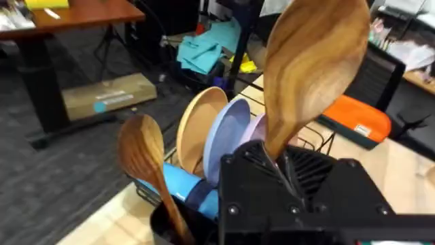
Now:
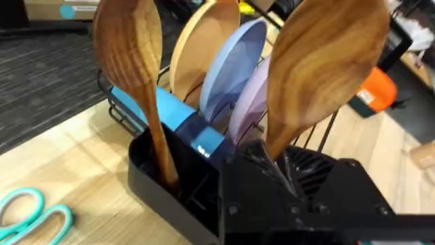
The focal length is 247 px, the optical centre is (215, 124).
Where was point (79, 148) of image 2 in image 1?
[116, 226]
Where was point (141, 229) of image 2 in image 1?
out of view
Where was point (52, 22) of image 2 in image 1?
[88, 118]
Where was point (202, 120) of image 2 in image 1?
[208, 186]
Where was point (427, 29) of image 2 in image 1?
[425, 45]
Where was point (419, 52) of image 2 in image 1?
[424, 67]
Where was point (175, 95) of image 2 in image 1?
[184, 169]
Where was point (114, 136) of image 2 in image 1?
[143, 211]
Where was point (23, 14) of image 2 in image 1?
[65, 117]
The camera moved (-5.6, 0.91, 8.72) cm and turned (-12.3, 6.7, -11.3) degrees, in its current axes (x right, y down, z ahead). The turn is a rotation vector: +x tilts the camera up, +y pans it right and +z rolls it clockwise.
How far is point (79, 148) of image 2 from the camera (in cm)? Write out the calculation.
Match in image 1: (116, 226)
Lens distortion: small
With the camera's turn undone = (116, 226) rotated by (12.3, -6.7, 11.3) degrees = (74, 149)
Disparity in x = 74 - 79 = -5 px, too small to triangulate
Depth by eye ≈ 33.3 cm
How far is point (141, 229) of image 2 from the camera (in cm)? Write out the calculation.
Match in image 1: out of view, so can't triangulate
Depth by eye ≈ 31.4 cm
